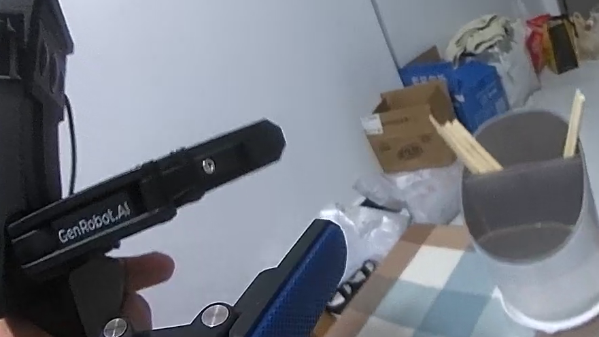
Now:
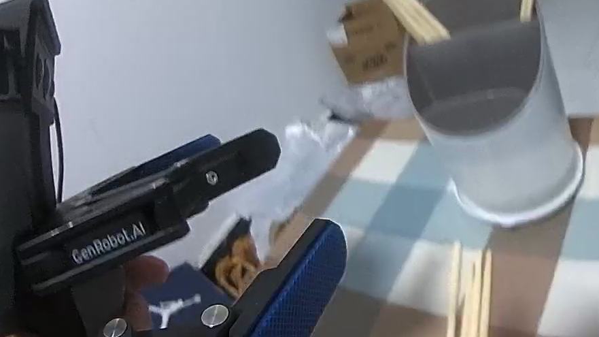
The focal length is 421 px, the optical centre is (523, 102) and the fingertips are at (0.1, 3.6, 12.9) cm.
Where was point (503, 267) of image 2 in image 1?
out of view
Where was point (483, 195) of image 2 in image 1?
[529, 307]
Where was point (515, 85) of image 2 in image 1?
[561, 220]
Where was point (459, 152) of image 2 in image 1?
[508, 273]
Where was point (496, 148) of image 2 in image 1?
[542, 271]
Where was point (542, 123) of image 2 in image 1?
[583, 248]
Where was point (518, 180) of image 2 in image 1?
[560, 295]
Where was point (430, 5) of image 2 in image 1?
[482, 139]
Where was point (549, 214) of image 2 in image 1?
[586, 321]
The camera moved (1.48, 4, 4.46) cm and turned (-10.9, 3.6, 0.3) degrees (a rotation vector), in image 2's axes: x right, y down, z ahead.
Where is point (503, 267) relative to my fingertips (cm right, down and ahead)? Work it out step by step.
Same point in image 1: out of view, so can't triangulate
Estimated depth: about 30.6 cm
Right of the camera: about -1.5 cm
Down from the camera: about 12.6 cm
Offset = (right, down, depth) - fingertips = (-1.5, 12.6, 30.6) - (0.1, 3.6, 12.9) = (-1.6, 9.0, 17.7) cm
If I closed now, would that point be between the fingertips? no
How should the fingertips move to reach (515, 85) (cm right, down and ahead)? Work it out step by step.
Same point in image 1: (561, 220)
Lens distortion: too large to triangulate
Estimated depth: about 32.8 cm
Right of the camera = (x - centre x) * depth / focal length = (515 - 523) * 32.8 / 421 = -0.6 cm
Down from the camera = (y - centre y) * depth / focal length = (85 - 102) * 32.8 / 421 = -1.3 cm
Offset = (right, down, depth) - fingertips = (-0.6, -1.3, 32.8) - (0.1, 3.6, 12.9) = (-0.7, -4.9, 19.9) cm
If I closed now, would that point be between the fingertips? no
